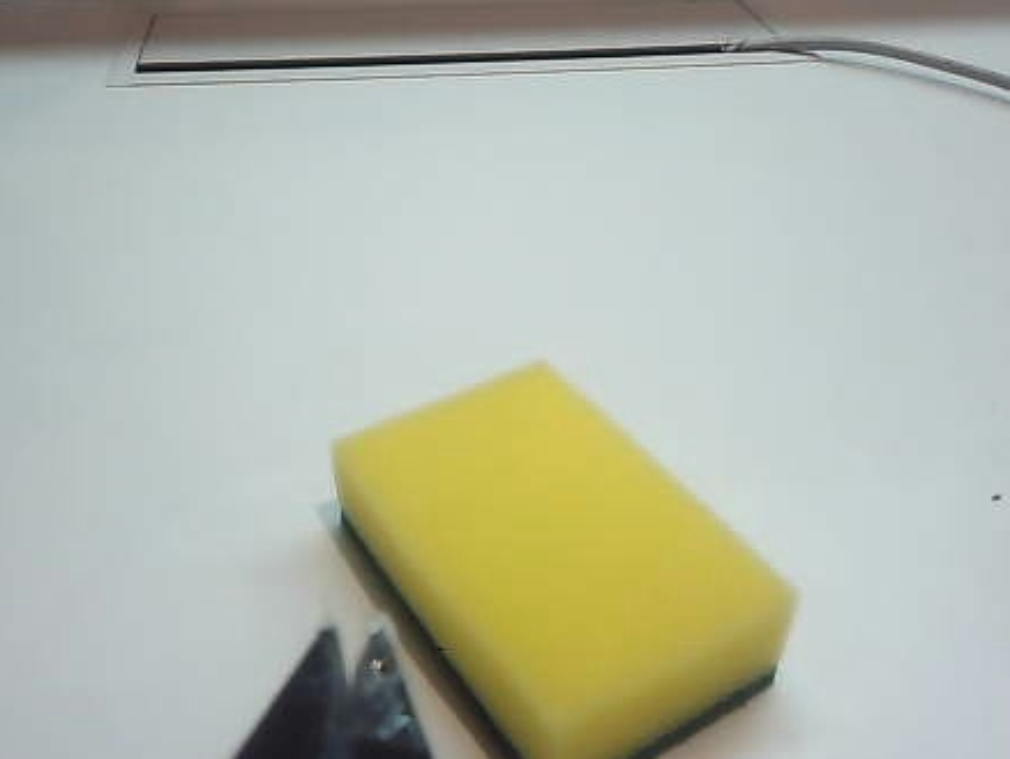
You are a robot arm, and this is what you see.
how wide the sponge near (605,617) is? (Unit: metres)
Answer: I'd estimate 0.104m.
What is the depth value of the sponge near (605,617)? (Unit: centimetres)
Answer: I'd say 23.8cm.
